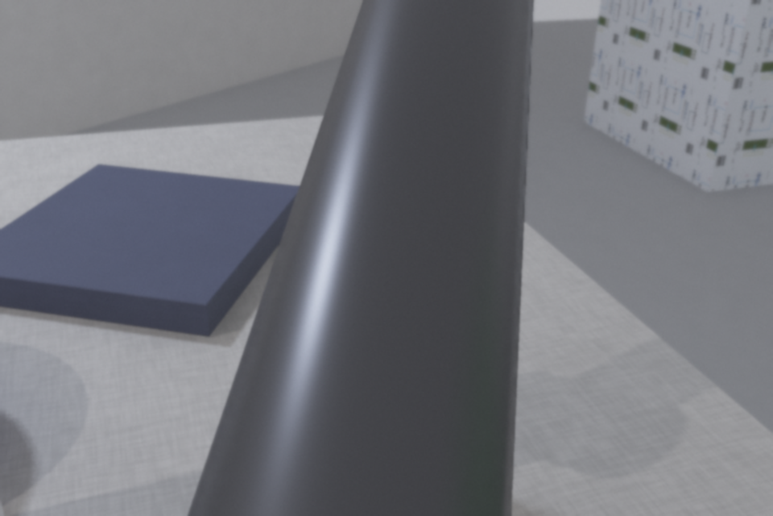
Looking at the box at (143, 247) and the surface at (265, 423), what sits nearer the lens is the surface at (265, 423).
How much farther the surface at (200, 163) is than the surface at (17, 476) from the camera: 0.423 metres.
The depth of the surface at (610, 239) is 2.437 metres.
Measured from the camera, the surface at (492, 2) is 0.206 metres away.
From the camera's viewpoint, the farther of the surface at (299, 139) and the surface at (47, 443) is the surface at (299, 139).
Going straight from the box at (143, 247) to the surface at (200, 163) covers 0.253 metres.
